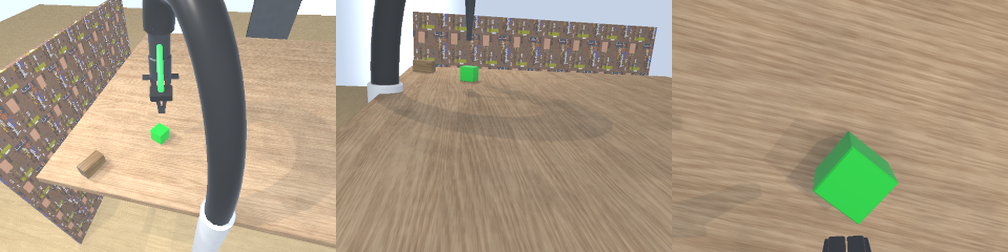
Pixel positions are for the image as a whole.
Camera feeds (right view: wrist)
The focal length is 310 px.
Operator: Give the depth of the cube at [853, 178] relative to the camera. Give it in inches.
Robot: Depth: 9 inches.
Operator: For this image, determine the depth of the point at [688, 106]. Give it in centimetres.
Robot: About 26 centimetres from the camera.
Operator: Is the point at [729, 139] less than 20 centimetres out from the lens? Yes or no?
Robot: no
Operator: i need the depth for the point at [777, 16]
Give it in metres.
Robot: Its depth is about 0.25 metres.
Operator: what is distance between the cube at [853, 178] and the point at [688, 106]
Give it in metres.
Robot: Just about 0.16 metres.
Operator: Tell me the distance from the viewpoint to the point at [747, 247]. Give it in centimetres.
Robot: Estimated at 30 centimetres.
